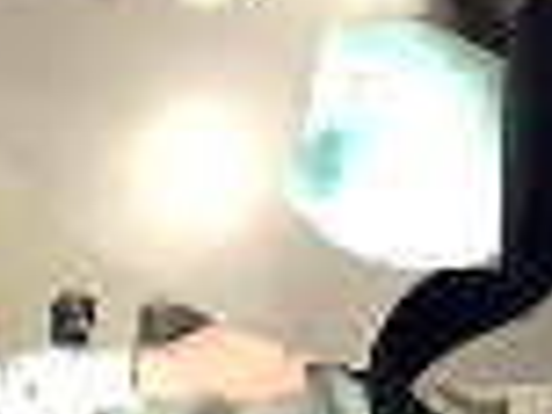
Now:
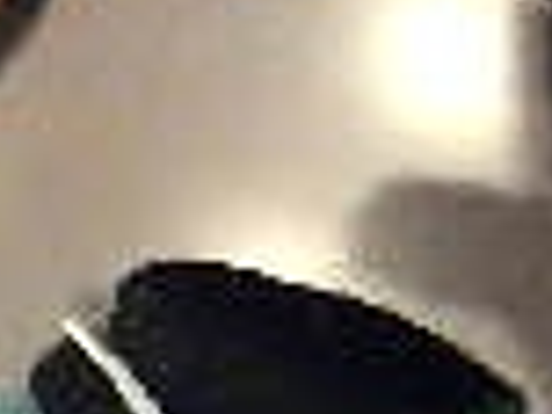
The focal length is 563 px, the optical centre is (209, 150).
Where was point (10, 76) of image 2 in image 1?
out of view
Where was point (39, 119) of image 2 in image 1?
out of view
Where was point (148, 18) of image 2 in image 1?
out of view
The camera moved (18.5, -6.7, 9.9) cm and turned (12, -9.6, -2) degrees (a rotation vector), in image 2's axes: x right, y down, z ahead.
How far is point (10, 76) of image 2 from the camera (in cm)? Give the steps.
In image 1: out of view, so can't triangulate
Depth ~ 17.9 cm
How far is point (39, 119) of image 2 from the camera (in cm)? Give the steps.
In image 1: out of view, so can't triangulate
Depth ~ 17.3 cm
